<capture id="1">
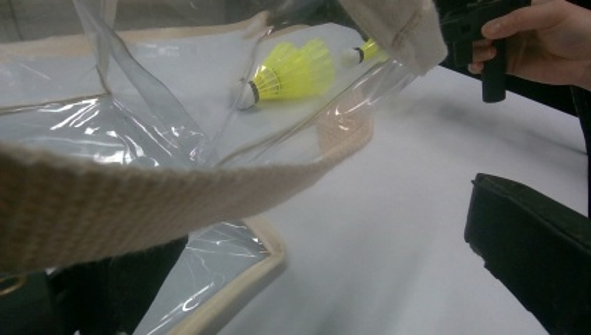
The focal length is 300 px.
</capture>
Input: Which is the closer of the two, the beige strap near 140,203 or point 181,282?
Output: The beige strap near 140,203 is nearer the lens.
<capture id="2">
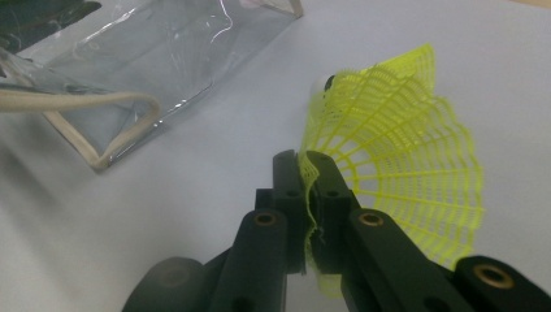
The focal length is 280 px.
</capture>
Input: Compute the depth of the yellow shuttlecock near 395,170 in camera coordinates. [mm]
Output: It's roughly 167 mm from the lens.
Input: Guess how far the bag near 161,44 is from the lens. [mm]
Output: Close to 305 mm.
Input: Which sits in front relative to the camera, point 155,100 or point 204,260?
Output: I'd say point 204,260.
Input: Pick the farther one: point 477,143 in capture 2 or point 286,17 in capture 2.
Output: That's point 286,17 in capture 2.
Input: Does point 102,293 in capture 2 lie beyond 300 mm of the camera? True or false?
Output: False.
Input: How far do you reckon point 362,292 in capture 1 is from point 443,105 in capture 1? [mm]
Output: Straight line: 331 mm.
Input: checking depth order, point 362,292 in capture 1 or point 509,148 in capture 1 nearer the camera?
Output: Point 362,292 in capture 1 sits closer.
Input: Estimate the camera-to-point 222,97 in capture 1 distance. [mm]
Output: I'd estimate 319 mm.
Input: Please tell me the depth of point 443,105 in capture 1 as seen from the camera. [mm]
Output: Roughly 412 mm.
